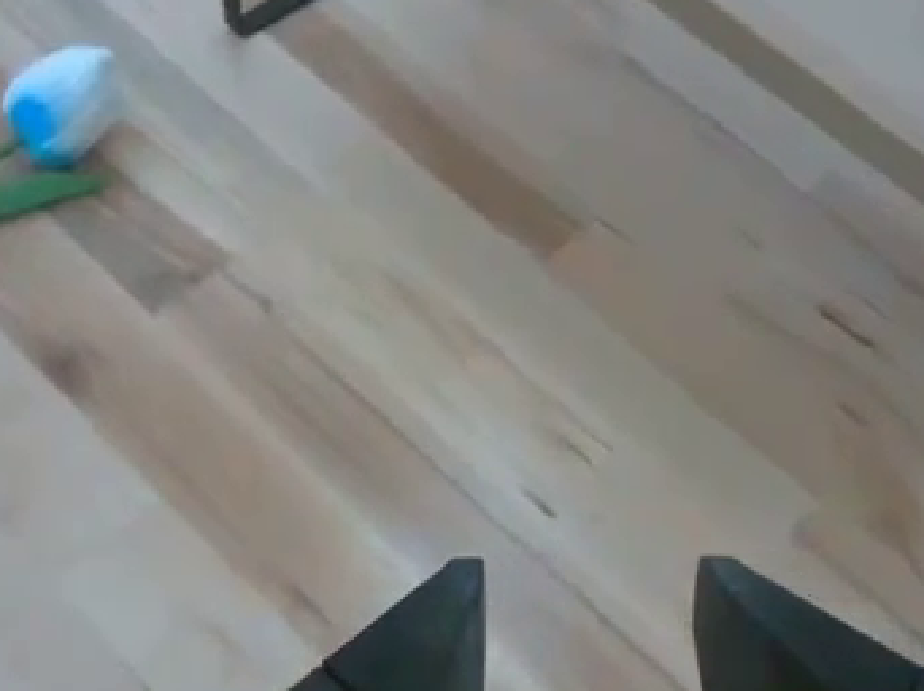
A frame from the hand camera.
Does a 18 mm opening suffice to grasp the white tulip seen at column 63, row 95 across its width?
no
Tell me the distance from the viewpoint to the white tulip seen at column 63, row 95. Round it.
0.33 m
